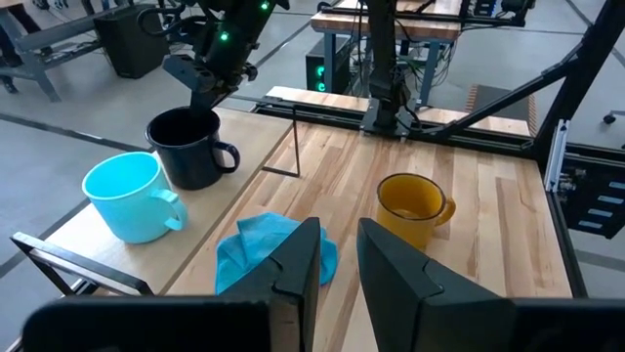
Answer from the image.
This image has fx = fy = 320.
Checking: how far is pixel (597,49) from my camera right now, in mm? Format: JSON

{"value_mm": 573}

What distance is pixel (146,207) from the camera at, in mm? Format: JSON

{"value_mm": 363}

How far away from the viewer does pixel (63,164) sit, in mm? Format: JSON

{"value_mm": 2245}

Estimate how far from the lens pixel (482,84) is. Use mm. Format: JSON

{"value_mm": 2792}

